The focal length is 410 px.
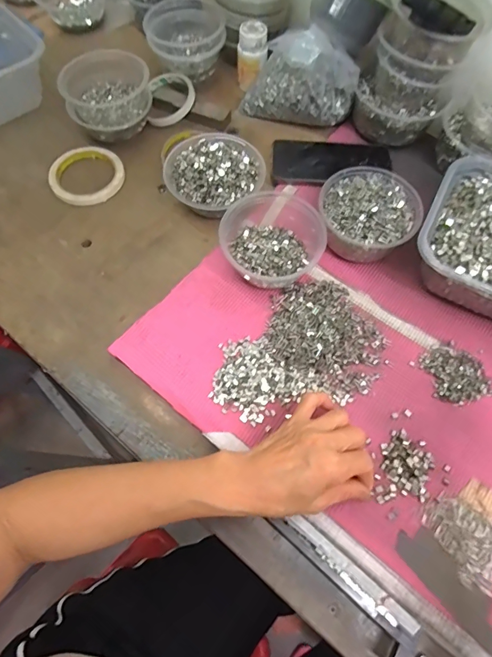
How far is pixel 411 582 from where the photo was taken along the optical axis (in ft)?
1.165

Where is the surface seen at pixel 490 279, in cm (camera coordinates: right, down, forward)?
(24.7, -4.9, 40.9)

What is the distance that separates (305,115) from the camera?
57.4 centimetres

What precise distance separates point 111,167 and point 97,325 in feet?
0.781

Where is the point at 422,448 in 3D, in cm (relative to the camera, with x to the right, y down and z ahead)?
(17.3, 11.7, 39.8)

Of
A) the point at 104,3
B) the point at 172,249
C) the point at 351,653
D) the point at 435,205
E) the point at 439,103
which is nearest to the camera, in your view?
the point at 351,653

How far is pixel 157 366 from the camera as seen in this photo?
1.430 feet

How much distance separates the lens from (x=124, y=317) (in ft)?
1.549

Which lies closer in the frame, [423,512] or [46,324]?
[423,512]

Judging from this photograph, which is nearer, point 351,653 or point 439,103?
point 351,653

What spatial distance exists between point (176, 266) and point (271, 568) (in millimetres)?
336

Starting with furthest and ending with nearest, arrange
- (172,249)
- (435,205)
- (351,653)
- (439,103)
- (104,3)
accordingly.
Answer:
(104,3), (439,103), (172,249), (435,205), (351,653)

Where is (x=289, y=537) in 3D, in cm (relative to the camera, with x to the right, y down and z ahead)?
(3.8, 18.2, 35.5)

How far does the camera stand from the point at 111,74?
0.561 meters

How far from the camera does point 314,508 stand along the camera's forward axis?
344mm

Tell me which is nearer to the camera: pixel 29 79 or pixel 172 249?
pixel 172 249

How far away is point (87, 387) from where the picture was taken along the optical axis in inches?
17.14

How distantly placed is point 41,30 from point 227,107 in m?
0.377

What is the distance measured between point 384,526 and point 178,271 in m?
0.347

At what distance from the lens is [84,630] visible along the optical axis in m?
0.471

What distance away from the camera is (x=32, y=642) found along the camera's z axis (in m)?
0.449

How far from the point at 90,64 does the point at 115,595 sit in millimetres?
690

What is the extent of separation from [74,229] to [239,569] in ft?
1.629
